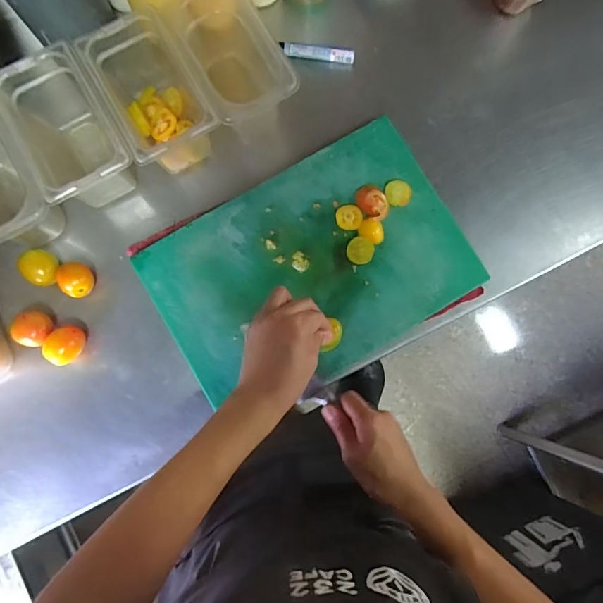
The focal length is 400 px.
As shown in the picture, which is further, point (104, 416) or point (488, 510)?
point (488, 510)

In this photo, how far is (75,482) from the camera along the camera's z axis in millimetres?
497

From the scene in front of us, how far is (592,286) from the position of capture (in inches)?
59.52

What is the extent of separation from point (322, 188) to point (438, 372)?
108.6cm

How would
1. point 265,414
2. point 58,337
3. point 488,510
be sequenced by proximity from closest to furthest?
point 265,414 → point 58,337 → point 488,510

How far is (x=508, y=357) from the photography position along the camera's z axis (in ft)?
4.768

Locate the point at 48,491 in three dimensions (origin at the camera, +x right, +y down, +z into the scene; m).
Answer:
(-0.313, 0.234, 0.498)

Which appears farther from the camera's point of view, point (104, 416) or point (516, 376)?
point (516, 376)

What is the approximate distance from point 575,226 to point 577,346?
1.112m

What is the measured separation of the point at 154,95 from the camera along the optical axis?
530 millimetres

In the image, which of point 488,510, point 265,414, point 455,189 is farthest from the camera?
point 488,510

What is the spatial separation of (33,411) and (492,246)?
637 millimetres

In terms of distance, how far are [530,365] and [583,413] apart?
9.25 inches

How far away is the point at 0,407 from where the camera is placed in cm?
51.2

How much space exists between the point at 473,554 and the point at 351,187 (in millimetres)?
432

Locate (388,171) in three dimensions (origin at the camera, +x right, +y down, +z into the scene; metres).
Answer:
(0.116, -0.173, 0.538)

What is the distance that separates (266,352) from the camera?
0.408 metres

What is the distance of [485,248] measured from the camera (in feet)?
1.797

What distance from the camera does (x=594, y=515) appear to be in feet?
3.850

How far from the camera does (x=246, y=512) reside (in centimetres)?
50.0

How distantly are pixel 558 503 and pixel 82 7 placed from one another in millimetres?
1626

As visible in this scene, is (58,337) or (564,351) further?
(564,351)

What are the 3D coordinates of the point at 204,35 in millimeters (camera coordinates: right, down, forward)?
(-130, -356, 541)
